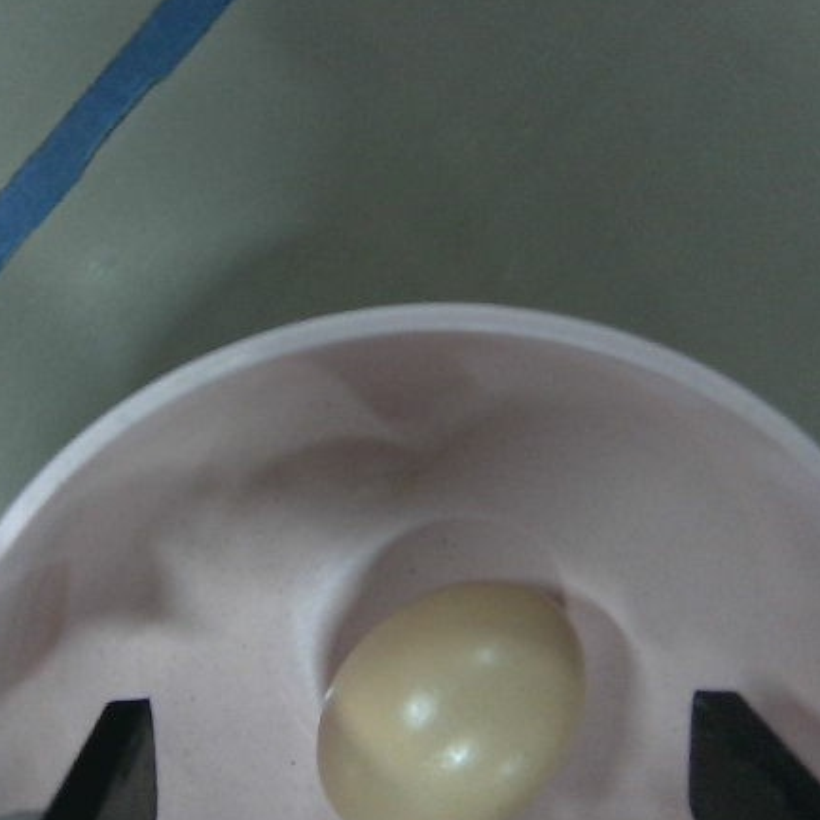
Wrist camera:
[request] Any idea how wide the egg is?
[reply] 5.6 cm.
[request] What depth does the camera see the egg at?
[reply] 16.1 cm.
